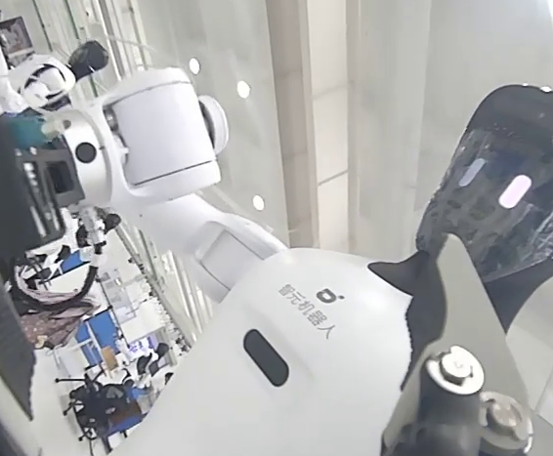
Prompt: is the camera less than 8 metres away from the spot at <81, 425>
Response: Yes.

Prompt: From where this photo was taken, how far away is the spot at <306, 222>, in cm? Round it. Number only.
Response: 661

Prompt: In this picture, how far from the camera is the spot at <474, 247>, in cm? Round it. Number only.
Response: 52

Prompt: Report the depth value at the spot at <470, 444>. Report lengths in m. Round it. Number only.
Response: 0.08

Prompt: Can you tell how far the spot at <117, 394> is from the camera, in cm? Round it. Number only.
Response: 524

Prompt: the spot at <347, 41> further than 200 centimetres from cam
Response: Yes.

